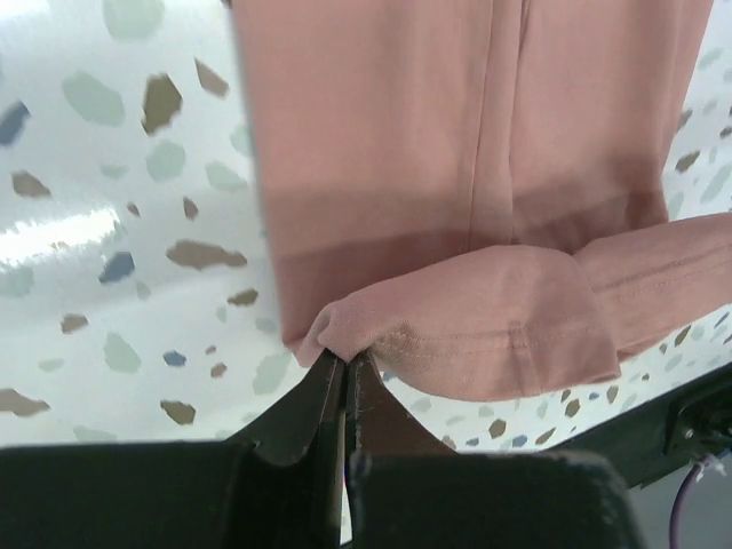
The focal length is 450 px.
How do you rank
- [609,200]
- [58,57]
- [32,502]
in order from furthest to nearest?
[609,200] > [58,57] > [32,502]

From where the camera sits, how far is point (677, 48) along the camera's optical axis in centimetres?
21.8

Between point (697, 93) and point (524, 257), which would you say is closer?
point (524, 257)

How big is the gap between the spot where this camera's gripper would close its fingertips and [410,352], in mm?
23

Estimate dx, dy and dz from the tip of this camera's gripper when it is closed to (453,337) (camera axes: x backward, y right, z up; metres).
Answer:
(-0.015, 0.037, 0.003)

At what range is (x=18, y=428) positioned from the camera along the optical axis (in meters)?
0.187

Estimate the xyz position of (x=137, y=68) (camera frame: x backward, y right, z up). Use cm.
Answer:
(-14.9, -7.9, 7.1)

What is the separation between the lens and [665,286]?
18.4cm

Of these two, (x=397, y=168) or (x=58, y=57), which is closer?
(x=58, y=57)

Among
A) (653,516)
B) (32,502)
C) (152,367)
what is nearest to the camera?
(32,502)

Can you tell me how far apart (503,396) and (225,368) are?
0.128 meters

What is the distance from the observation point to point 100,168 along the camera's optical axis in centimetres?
15.7

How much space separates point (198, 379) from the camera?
0.687ft

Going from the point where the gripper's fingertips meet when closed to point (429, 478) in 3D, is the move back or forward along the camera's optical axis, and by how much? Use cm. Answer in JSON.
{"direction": "back", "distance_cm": 11.6}

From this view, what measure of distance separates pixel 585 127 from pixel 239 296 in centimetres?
18.5

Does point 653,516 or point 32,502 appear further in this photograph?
point 653,516

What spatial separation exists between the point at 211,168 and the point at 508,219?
0.137 m

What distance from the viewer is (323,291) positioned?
0.203 meters

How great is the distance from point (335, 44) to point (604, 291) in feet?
0.472

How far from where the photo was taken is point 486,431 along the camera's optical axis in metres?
0.314

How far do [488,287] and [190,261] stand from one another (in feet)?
0.394

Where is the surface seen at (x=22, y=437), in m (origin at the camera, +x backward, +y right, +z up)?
(-0.190, -0.152, -0.069)

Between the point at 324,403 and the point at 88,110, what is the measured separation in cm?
13.2

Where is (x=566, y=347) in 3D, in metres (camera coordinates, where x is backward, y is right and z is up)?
(-0.169, 0.074, -0.026)

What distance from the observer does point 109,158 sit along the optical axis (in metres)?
0.157

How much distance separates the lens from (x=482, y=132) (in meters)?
0.198

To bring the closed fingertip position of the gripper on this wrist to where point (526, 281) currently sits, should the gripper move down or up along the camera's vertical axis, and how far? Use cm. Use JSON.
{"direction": "up", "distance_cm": 2.3}
